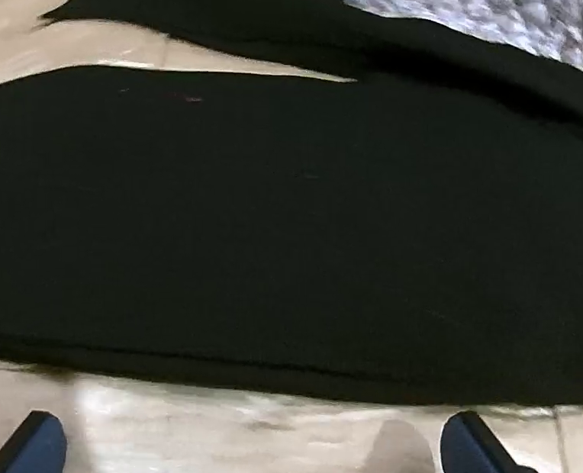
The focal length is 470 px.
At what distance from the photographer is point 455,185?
0.20 m

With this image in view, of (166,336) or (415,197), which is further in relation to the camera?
(415,197)

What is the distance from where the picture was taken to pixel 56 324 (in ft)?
0.39

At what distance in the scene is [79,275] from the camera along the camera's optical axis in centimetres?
13.1

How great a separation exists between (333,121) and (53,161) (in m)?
0.12

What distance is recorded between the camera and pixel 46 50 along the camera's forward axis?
22.6 centimetres

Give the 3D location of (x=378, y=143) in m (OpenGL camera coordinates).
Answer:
(0.040, 0.043, -0.210)

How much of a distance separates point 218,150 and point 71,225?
0.07 meters

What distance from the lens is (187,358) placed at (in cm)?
12.2

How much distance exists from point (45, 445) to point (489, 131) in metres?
0.26

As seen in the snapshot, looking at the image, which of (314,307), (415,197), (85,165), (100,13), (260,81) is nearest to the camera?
(314,307)

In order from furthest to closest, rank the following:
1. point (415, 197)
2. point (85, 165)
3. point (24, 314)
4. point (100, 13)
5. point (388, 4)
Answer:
point (388, 4)
point (100, 13)
point (415, 197)
point (85, 165)
point (24, 314)

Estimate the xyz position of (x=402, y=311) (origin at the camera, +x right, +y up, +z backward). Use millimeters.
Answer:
(36, -24, -146)

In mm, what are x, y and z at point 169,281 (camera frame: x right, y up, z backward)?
(-36, -13, -137)

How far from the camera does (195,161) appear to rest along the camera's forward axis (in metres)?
0.18

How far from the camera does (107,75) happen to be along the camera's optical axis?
209 millimetres

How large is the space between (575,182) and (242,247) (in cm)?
20.2

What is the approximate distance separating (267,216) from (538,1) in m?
0.44

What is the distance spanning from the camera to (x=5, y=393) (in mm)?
103

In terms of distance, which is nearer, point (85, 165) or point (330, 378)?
point (330, 378)

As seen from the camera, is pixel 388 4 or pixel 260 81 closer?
pixel 260 81

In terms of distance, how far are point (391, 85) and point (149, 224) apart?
0.17m

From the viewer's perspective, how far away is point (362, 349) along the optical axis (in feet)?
0.44
